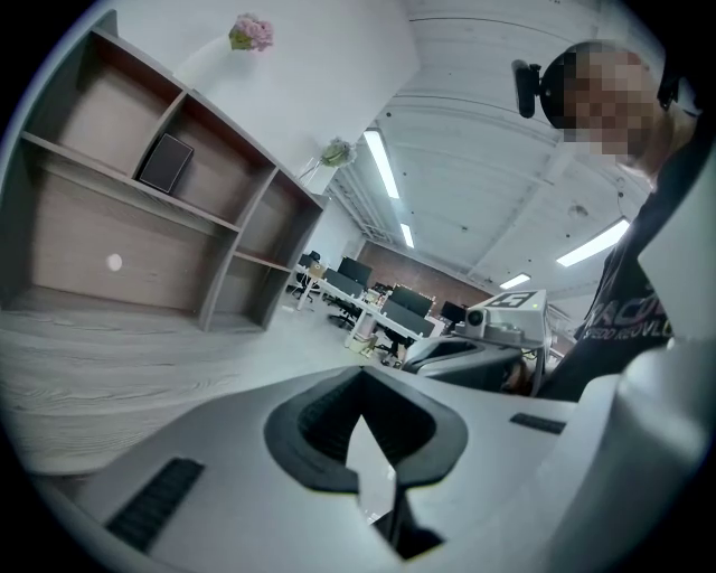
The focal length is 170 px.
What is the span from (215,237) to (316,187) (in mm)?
383

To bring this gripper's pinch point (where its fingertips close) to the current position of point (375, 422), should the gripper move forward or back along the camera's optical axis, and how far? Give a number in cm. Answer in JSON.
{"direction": "back", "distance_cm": 2.3}

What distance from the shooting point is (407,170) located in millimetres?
1805

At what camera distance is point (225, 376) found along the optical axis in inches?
11.67

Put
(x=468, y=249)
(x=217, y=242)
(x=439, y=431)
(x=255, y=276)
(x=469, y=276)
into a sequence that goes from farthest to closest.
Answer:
(x=469, y=276)
(x=468, y=249)
(x=255, y=276)
(x=217, y=242)
(x=439, y=431)

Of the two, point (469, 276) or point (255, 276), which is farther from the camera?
point (469, 276)

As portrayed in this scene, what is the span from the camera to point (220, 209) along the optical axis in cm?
33.7

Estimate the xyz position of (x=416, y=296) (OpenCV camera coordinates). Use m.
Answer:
(0.628, 0.081, 1.856)

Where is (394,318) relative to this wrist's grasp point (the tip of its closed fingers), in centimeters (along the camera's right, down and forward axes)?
(37.2, 28.7, 179.3)

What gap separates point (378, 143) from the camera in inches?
45.29

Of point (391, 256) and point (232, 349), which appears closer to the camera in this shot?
point (232, 349)

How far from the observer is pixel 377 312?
1983 millimetres

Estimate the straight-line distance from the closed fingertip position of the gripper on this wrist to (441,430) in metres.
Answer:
0.067

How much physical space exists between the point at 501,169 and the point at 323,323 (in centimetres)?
312.3

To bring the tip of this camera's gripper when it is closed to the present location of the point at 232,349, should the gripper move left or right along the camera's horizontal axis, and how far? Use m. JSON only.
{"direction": "left", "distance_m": 0.360}

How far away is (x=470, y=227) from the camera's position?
7.322ft

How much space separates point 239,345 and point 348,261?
6.795 feet

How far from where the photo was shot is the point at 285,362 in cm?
49.0

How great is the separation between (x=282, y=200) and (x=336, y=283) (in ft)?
6.169

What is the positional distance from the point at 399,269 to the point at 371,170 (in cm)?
246.7

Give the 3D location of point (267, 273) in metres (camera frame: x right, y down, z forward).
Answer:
(-0.347, -0.057, 0.578)

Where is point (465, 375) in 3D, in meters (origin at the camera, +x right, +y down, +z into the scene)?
(0.064, 0.053, 0.087)

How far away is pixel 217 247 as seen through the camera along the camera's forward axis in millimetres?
352

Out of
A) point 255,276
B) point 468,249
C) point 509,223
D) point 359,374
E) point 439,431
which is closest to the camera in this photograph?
point 439,431

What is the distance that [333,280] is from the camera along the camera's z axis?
7.776 ft

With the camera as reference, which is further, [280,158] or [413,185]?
[413,185]

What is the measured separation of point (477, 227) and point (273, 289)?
8.951 feet
